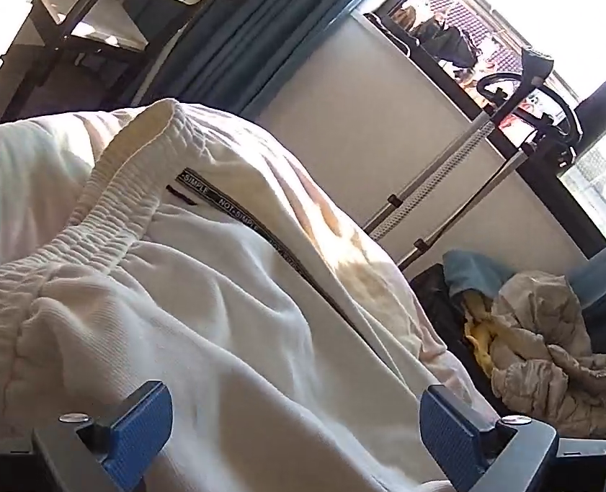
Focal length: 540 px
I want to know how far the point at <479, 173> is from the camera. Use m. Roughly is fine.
1.76 m
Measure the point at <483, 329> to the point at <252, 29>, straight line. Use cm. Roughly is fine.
124 cm
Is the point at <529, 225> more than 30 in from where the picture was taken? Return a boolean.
True
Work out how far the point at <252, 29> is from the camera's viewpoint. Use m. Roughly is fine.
1.76 m
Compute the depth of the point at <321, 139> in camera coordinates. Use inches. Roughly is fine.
73 in
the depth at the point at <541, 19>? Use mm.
1723 mm
